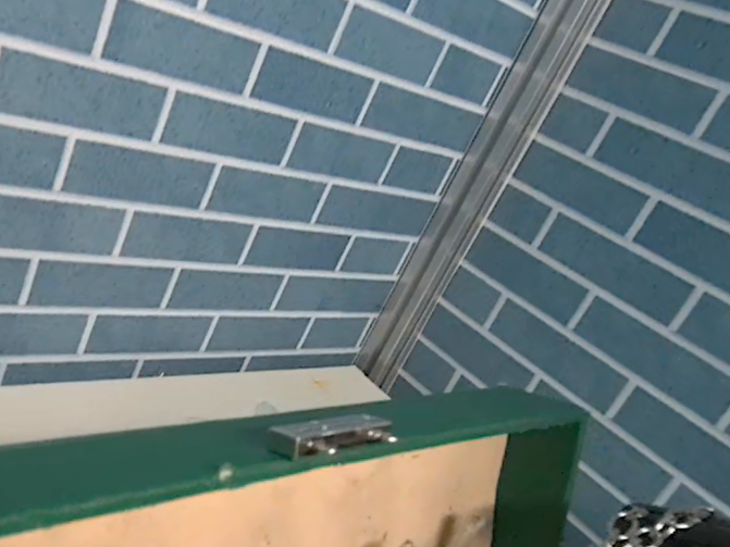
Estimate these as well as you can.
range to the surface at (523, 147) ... 727 millimeters
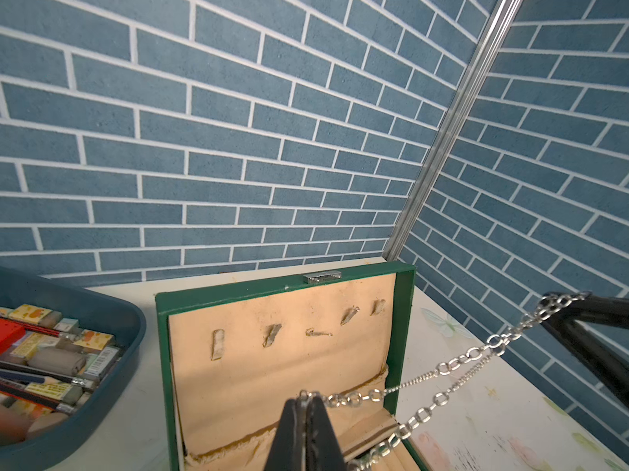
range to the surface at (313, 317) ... 212 millimeters
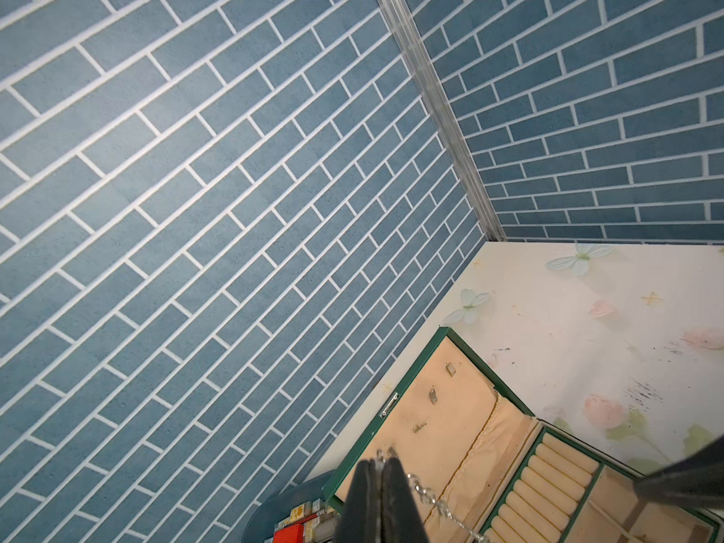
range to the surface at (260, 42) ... 515 millimeters
